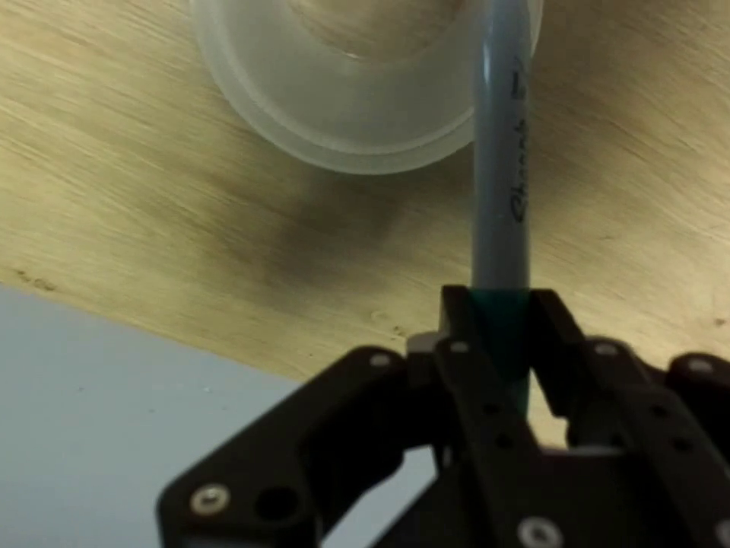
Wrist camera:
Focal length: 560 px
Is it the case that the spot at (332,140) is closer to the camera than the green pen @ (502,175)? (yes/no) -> no
